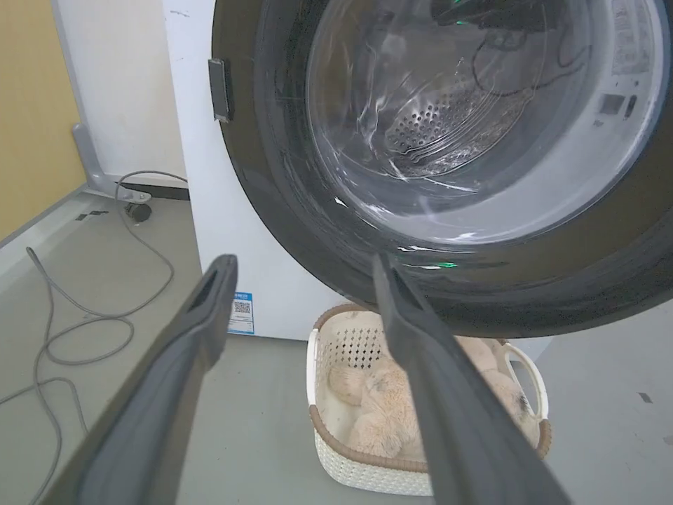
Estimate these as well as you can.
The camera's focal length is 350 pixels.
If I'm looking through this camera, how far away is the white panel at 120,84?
87.8 cm.

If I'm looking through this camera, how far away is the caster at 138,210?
96.0 cm.

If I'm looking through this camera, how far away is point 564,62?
37.6 cm.

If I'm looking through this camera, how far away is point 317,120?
41.5 cm.

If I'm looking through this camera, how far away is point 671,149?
34.8 cm.

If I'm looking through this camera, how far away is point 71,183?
89.7 cm.

